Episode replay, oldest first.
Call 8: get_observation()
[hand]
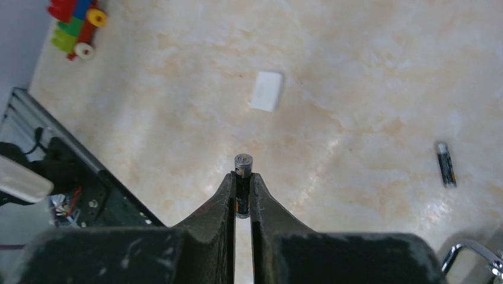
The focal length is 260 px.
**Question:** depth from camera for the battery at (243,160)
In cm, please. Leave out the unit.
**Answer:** 13.7

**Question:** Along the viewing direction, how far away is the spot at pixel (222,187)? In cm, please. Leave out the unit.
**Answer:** 11.9

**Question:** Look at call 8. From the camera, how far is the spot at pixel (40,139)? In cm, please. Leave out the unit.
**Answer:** 53.2

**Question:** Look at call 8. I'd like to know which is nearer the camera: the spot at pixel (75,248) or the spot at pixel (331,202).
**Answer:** spot at pixel (75,248)

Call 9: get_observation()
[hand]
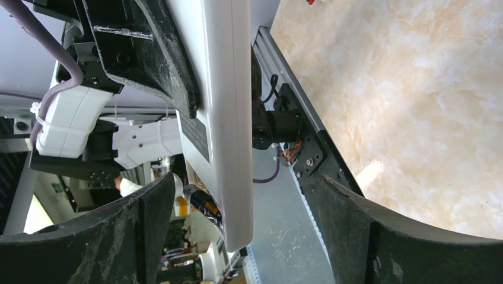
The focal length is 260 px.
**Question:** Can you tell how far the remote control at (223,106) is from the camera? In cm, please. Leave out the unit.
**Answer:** 8.3

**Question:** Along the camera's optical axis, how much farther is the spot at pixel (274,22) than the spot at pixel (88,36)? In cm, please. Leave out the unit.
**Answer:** 45.6

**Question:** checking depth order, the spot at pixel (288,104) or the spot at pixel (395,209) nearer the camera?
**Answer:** spot at pixel (395,209)

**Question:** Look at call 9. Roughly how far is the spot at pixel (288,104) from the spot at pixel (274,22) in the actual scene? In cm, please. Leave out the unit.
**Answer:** 20.9

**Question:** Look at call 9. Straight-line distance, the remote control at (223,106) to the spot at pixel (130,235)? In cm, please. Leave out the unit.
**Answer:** 5.8

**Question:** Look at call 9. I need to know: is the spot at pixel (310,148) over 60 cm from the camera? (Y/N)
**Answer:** N

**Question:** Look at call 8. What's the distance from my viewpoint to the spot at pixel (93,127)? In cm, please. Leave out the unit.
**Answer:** 47.2

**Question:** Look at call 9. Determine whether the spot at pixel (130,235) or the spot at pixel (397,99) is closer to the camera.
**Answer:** spot at pixel (130,235)

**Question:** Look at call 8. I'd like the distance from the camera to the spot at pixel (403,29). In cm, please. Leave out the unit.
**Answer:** 26.4

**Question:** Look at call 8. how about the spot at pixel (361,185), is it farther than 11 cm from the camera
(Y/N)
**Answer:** Y

